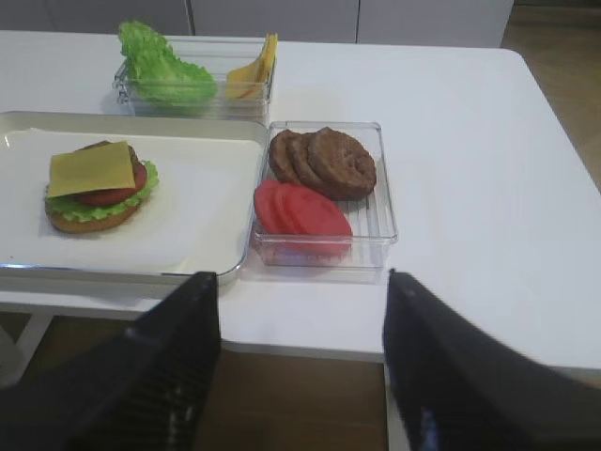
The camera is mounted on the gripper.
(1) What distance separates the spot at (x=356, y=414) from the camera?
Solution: 113.9 cm
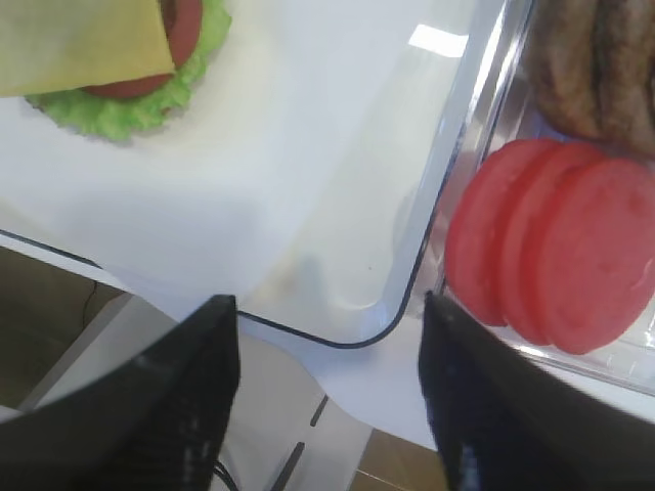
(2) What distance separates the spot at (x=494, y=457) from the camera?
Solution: 7.3 cm
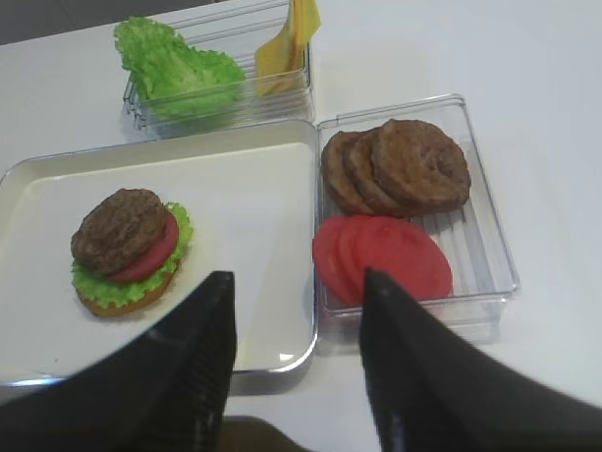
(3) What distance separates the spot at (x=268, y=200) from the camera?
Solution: 46.8 cm
